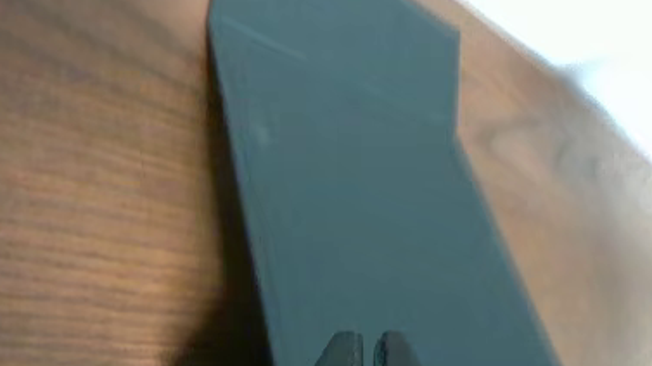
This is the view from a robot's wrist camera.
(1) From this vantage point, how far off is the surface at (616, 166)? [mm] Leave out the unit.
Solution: 662
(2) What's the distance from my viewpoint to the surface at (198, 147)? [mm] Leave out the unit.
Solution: 247
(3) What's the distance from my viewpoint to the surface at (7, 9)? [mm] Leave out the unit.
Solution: 197
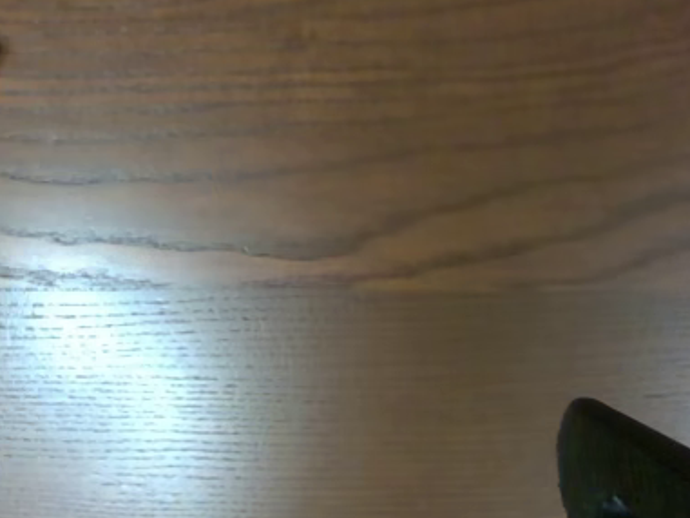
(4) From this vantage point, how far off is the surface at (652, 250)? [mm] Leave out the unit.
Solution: 256
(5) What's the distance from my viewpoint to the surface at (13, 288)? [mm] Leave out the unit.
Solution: 237
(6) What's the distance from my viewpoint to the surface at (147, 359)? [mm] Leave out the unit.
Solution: 257
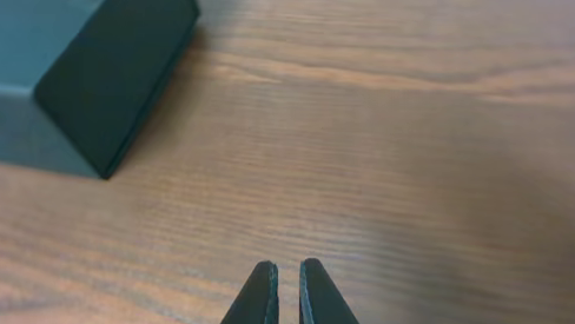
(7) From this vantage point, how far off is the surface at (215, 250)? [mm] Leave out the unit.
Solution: 210
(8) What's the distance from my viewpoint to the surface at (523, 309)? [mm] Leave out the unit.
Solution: 180
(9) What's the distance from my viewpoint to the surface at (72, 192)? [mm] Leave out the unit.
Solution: 240
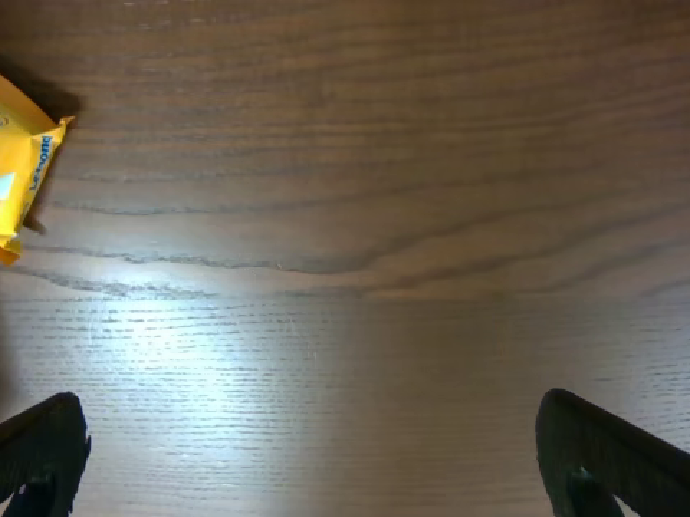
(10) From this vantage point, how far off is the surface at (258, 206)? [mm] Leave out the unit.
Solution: 228
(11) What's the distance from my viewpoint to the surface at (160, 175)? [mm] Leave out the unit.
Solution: 219
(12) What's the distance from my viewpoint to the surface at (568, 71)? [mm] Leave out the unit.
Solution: 215
